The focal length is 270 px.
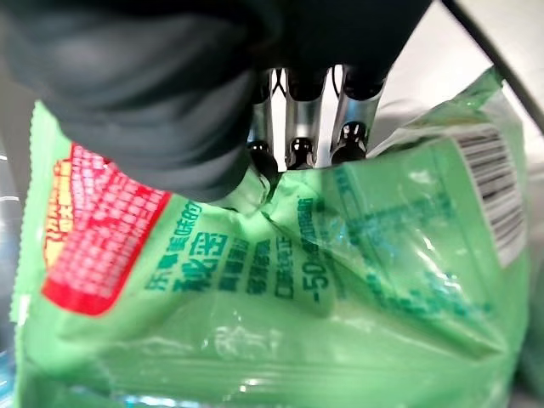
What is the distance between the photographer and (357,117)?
119mm

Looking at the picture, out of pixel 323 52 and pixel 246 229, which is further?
pixel 246 229

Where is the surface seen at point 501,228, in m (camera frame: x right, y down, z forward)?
(0.078, 0.004, 0.087)

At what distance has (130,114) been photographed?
0.051 metres

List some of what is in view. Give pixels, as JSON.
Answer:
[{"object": "bag", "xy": [297, 289]}]

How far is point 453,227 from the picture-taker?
0.084m

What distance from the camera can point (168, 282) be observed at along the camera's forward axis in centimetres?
8.0

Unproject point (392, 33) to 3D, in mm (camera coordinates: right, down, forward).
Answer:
(32, -44, 65)

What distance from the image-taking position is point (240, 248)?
0.289ft

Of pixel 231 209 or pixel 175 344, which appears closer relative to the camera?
pixel 175 344

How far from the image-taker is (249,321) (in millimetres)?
72

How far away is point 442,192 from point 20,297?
0.511 feet

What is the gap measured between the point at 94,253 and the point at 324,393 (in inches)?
2.97

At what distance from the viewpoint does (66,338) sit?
0.238 feet

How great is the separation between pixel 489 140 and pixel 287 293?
0.093 m

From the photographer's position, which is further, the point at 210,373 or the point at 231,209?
the point at 231,209

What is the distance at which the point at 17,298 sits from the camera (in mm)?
102

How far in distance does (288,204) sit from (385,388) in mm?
60
